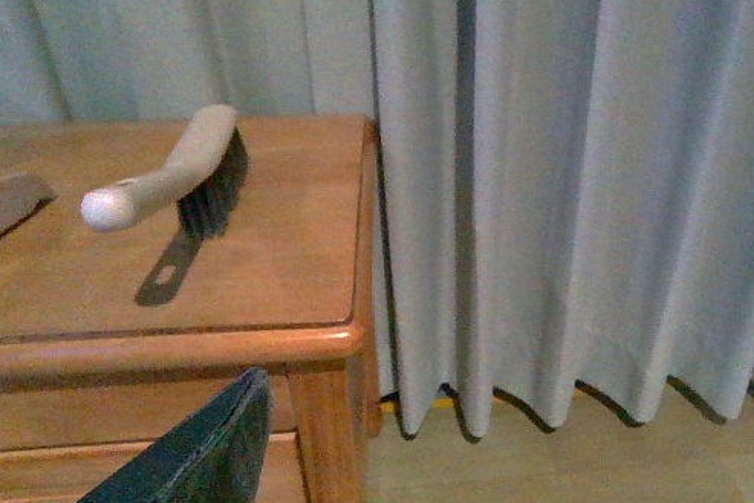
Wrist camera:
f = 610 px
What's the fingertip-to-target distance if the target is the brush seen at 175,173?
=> 13.9 in
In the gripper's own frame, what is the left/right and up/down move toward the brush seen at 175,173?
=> 7.6 in left and 3.1 in down
